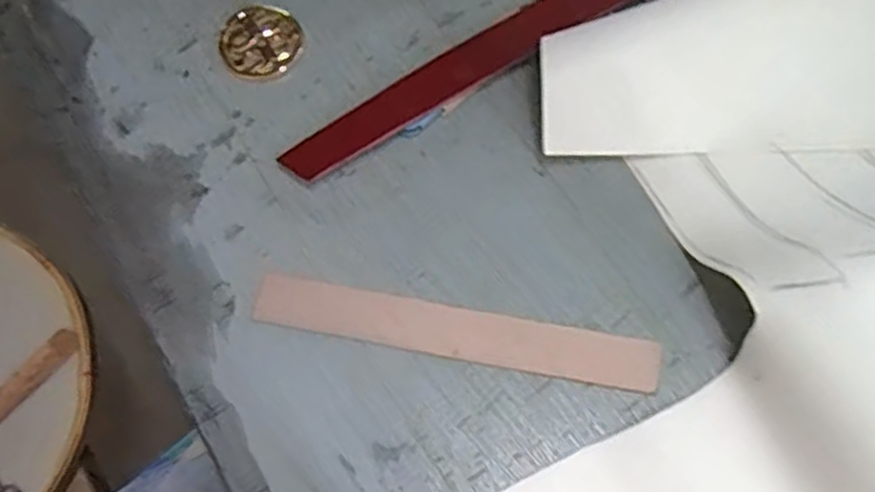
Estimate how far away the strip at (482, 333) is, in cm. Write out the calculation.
Edge pixels: (256, 297), (660, 369)
Physical size: about 19.7 cm
Size in the image = sqrt((660 - 256)^2 + (369 - 297)^2) = 410 px
Focal length: about 750 px
Depth = focal length * physical size / size in the image = 750 * 19.7 / 410 = 36.0 cm
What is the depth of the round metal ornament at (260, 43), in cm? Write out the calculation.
Edge pixels: (217, 43), (304, 43)
Physical size: about 4.8 cm
Size in the image = 304 - 217 = 87 px
Depth = focal length * physical size / size in the image = 750 * 4.8 / 87 = 41.4 cm
